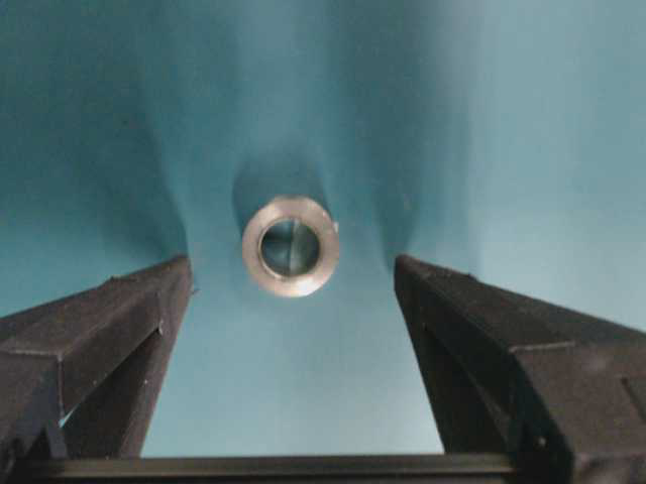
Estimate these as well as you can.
camera-to-washer at (x=290, y=245) distance:
0.147m
depth at the point at (x=446, y=74):
0.142m
lens-to-point at (x=286, y=419) distance:
0.156m
